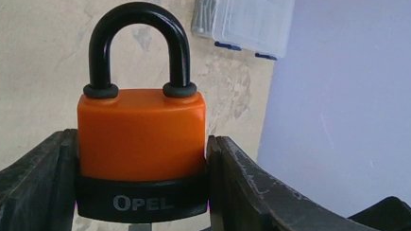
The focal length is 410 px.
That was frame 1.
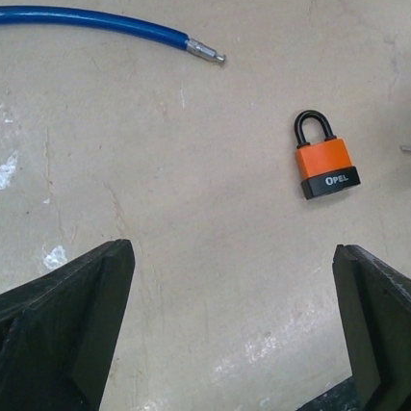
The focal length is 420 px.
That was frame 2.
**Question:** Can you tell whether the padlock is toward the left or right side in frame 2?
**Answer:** Right

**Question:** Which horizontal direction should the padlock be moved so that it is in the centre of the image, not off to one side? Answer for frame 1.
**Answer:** Right

